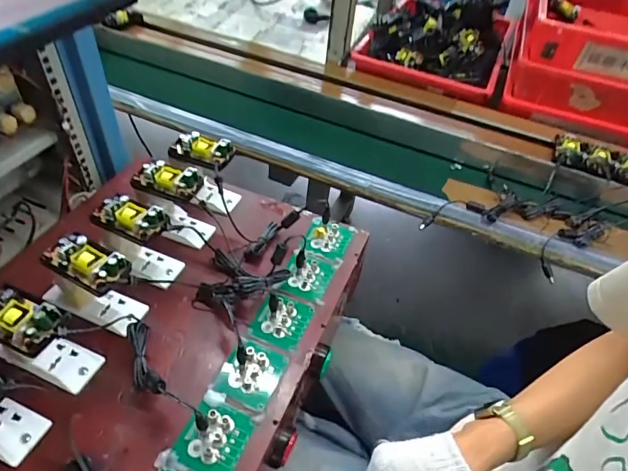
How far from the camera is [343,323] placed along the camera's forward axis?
2.461 ft

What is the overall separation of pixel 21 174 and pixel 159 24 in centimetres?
50.6

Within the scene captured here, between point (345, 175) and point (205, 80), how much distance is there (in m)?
0.40

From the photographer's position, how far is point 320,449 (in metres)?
0.64

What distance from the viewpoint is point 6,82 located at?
0.57 metres

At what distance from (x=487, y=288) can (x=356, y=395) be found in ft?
3.12

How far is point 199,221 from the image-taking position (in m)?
0.61

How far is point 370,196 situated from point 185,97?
1.664ft

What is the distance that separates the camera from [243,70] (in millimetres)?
868

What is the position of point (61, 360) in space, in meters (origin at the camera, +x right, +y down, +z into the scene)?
(-0.265, 0.132, 0.458)

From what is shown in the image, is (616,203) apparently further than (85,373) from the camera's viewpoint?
Yes

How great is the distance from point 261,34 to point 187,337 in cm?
100.3

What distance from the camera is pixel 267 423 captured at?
0.44m

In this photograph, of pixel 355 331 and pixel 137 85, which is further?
pixel 137 85

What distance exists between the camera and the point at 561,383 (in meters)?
0.43

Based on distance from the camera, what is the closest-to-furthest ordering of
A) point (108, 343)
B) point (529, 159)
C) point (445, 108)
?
1. point (108, 343)
2. point (529, 159)
3. point (445, 108)

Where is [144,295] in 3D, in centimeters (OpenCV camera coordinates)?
(-20.5, 7.3, 52.8)

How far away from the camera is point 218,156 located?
59.1cm

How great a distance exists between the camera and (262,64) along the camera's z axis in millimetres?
863

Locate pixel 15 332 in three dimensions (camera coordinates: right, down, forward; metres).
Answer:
(-0.264, 0.086, 0.385)

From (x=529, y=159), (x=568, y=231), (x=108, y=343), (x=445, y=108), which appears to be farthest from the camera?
(x=445, y=108)

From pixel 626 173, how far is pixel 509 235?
215 millimetres

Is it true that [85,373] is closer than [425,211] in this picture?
Yes
